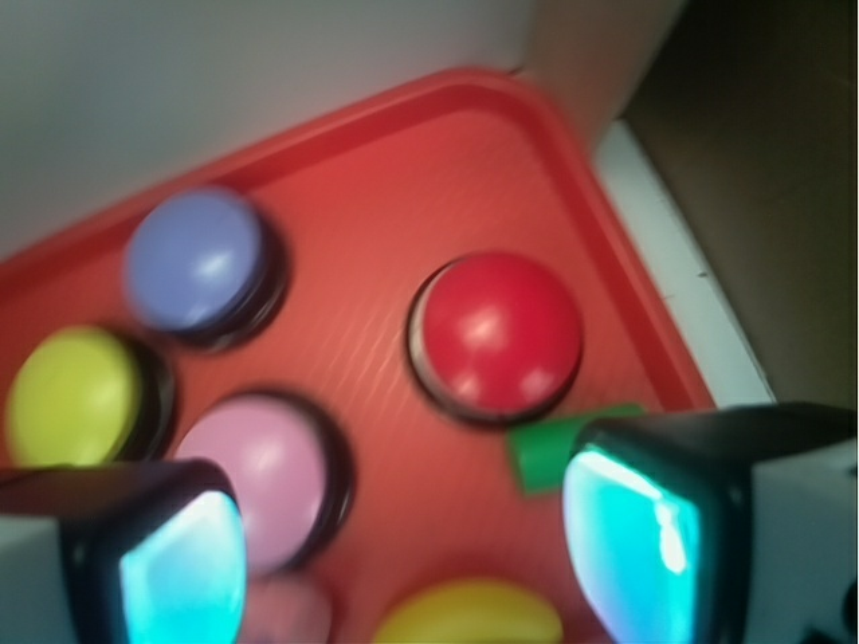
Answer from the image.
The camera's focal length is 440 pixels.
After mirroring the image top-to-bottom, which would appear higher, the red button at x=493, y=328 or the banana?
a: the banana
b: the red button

a

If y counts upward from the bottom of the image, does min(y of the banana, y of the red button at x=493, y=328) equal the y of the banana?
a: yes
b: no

a

